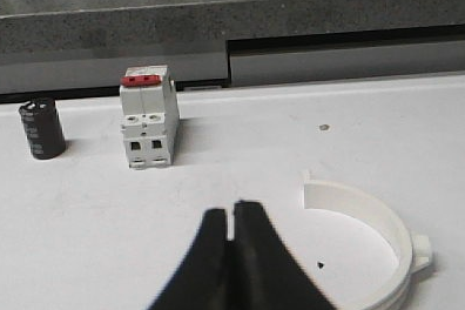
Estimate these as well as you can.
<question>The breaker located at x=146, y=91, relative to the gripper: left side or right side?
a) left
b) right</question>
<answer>a) left</answer>
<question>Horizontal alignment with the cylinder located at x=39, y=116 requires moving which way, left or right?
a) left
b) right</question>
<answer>a) left</answer>
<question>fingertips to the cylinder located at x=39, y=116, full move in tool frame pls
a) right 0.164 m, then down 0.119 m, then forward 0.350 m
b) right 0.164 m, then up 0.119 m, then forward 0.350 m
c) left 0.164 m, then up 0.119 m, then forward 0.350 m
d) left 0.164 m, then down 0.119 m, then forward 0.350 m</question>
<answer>d) left 0.164 m, then down 0.119 m, then forward 0.350 m</answer>
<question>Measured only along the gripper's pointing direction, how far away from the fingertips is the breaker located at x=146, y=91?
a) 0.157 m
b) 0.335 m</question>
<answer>b) 0.335 m</answer>
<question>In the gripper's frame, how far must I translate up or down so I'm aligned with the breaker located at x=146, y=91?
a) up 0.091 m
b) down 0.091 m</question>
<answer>b) down 0.091 m</answer>
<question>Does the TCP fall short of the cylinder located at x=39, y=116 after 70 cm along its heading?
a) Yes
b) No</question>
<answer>b) No</answer>
